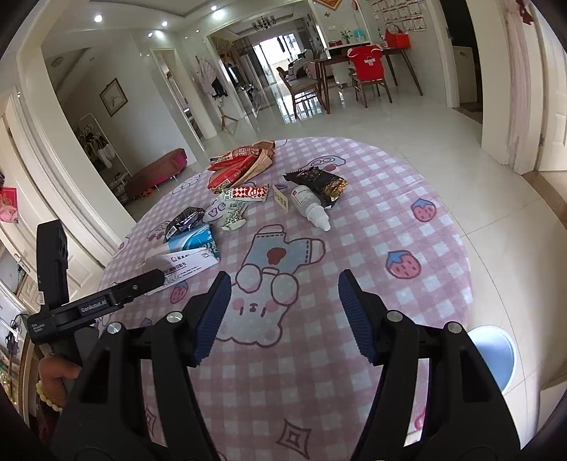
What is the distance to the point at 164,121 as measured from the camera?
2.554 metres

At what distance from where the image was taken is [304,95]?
284.5 centimetres

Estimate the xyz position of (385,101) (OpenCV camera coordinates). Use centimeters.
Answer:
(130.8, -154.7, 237.2)

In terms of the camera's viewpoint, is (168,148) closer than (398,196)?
No

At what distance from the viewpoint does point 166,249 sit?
234 mm

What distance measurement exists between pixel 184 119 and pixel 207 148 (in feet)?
2.393

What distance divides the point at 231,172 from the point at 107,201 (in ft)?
5.766

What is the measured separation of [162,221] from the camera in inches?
15.09

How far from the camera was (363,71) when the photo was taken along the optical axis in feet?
6.721

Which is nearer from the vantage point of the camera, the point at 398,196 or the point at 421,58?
the point at 398,196

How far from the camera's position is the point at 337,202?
0.232 m

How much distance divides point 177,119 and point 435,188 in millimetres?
3157

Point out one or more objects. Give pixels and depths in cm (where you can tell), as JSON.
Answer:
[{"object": "red bag", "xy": [237, 167], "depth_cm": 32.6}, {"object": "blue bin", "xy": [493, 358]}, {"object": "cloth", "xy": [390, 220], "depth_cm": 18.8}, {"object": "carton", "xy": [191, 248], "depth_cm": 24.3}, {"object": "dark snack wrapper", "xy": [324, 184], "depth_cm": 23.4}, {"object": "white dropper bottle", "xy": [312, 206], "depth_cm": 21.5}]

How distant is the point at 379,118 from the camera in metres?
2.051

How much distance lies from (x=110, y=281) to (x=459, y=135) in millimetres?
2325

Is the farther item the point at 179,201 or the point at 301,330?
the point at 179,201

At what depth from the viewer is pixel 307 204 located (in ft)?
0.714

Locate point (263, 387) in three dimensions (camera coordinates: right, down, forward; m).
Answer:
(-0.016, 0.119, 0.120)
